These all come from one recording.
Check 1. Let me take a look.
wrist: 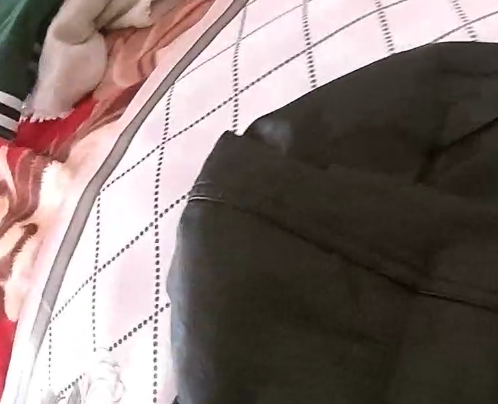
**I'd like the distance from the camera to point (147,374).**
About 231 mm.

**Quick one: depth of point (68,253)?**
About 314 mm.

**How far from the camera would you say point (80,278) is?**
About 293 mm.

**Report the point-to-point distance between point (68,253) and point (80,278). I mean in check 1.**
About 33 mm.

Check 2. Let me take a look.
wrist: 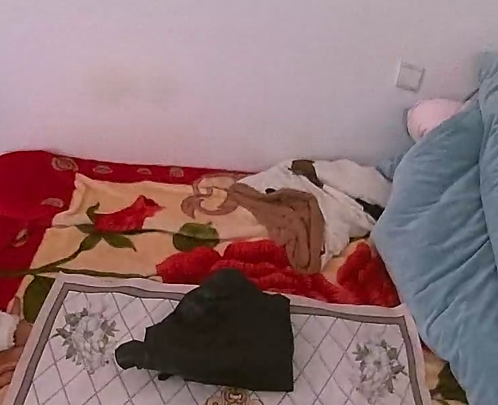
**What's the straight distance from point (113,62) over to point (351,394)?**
About 1076 mm.

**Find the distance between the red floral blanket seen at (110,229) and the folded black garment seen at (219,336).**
About 434 mm.

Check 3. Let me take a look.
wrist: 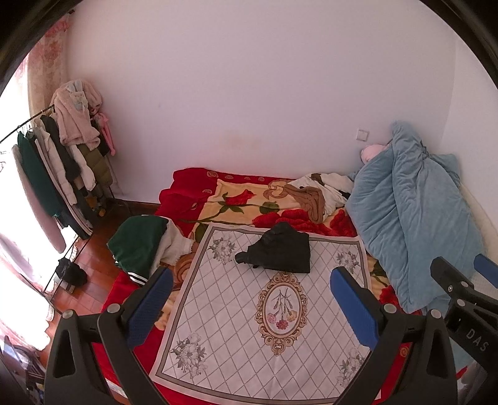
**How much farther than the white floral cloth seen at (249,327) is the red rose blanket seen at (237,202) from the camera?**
About 496 mm.

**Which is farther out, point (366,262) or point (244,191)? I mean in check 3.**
Point (244,191).

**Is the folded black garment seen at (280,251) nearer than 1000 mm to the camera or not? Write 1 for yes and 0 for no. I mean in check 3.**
1

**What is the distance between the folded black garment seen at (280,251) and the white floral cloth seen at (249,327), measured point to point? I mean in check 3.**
About 368 mm.

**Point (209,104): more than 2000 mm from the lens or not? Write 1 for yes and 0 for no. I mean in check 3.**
0

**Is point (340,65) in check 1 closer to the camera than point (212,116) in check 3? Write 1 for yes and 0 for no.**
1

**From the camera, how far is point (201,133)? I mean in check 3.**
About 1250 mm.

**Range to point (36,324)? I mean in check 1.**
About 303 mm.

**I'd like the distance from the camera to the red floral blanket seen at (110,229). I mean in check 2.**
About 1009 mm.

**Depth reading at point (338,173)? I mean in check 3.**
About 1321 mm.

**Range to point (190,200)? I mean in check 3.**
About 1142 mm.

